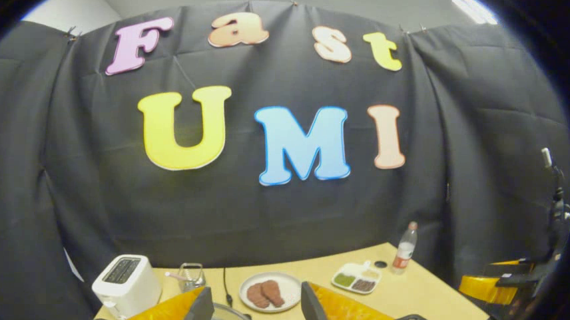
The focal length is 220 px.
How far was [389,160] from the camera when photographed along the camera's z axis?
710mm

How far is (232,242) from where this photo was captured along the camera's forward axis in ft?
2.145

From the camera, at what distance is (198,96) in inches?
23.21

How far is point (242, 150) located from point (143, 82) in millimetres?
433

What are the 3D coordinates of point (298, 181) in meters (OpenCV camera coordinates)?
(0.044, 0.079, 0.676)

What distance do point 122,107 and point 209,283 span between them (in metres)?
0.720

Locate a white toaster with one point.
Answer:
(126,285)

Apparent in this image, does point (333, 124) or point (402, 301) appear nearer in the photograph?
point (402, 301)

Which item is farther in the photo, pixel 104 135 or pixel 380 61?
pixel 380 61

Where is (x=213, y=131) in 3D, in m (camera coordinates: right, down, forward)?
(-0.212, -0.102, 0.609)

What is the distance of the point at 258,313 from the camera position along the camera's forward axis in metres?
0.407

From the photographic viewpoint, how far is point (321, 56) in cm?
64.3

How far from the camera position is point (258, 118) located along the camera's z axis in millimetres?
619

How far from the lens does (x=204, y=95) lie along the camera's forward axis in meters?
0.593

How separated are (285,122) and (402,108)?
50.2 centimetres

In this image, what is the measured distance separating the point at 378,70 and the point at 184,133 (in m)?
0.756

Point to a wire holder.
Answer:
(191, 275)

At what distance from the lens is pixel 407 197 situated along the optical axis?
0.756m

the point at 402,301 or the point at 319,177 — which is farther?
the point at 319,177
